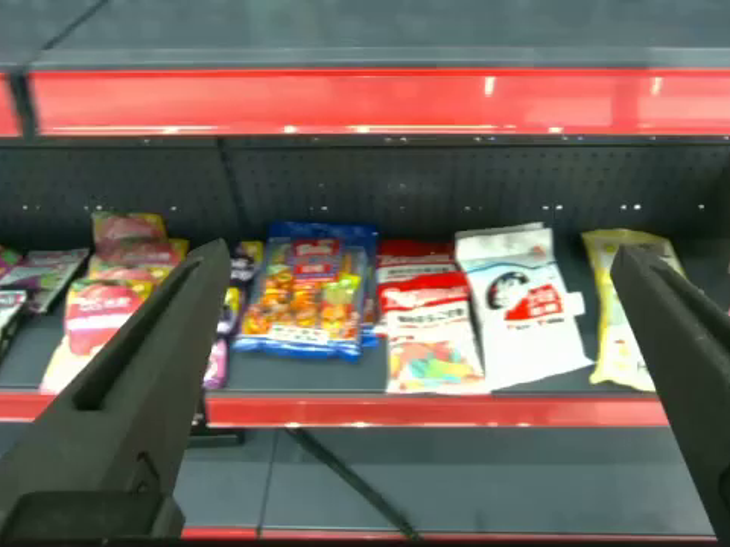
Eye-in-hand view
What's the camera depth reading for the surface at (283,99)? 318 millimetres
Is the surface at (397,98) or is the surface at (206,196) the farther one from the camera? the surface at (206,196)
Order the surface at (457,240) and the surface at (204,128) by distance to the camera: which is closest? the surface at (204,128)
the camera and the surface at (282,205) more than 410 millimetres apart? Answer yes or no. yes
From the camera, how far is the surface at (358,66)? 311 millimetres
